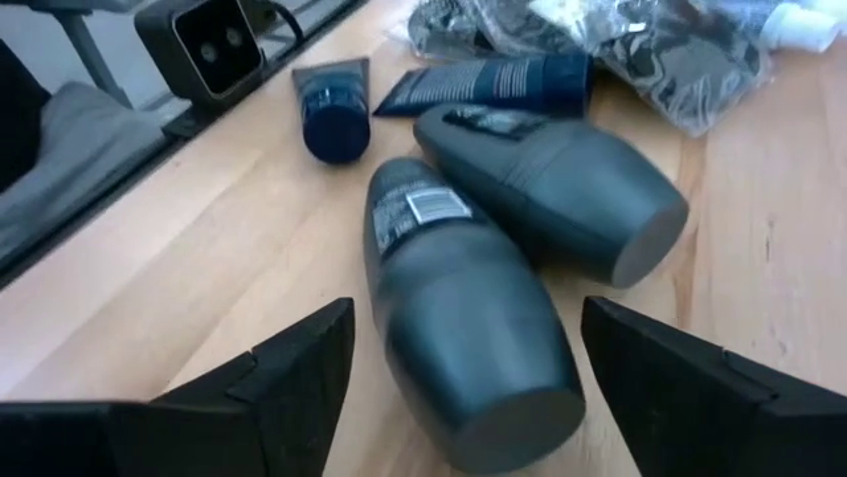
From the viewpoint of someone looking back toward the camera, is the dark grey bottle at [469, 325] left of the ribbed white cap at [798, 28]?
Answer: no
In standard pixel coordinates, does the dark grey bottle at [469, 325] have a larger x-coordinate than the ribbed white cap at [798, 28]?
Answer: no
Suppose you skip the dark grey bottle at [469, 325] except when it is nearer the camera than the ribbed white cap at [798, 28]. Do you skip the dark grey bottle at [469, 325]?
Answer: no
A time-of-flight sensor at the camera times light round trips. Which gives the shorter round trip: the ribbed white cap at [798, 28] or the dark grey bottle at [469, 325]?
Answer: the dark grey bottle
